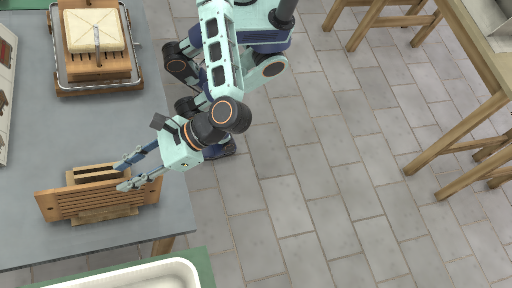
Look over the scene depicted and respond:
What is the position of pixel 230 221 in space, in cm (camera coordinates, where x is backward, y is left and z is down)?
(-197.4, 11.5, 34.9)

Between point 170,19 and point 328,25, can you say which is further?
point 328,25

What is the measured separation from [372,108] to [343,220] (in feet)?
2.445

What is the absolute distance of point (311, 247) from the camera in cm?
201.4

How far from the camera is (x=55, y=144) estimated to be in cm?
116.6

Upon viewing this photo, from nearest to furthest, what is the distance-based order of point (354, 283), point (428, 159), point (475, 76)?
point (354, 283) < point (428, 159) < point (475, 76)

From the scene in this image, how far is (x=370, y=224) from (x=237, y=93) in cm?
151.2

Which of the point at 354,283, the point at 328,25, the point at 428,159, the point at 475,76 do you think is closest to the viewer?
the point at 354,283

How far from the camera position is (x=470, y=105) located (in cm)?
275.2

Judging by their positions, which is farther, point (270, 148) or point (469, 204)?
point (469, 204)

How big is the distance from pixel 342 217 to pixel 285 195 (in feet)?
0.985

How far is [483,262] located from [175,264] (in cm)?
185.1

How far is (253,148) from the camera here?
2191 millimetres

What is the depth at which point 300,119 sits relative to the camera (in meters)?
2.355

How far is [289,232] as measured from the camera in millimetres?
2022

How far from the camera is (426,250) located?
7.094ft

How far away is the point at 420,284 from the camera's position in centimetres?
206.4

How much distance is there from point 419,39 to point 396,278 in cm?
155.2

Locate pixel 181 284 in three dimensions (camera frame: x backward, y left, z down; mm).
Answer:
(-1014, 173, 325)

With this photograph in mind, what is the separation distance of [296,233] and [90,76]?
1.195m

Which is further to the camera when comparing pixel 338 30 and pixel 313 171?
pixel 338 30

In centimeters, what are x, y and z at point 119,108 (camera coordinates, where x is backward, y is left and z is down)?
(-126.7, 39.5, -10.3)

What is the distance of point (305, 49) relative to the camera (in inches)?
103.11
